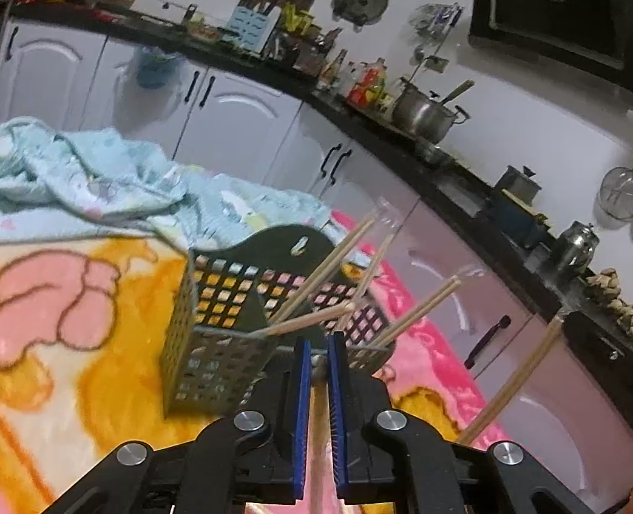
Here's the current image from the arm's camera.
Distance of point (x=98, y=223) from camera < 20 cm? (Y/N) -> N
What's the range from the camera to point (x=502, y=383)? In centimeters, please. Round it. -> 58 cm
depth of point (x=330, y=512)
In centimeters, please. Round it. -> 26 cm
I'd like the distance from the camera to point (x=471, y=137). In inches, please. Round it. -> 55 in
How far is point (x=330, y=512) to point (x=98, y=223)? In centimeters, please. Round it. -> 41 cm
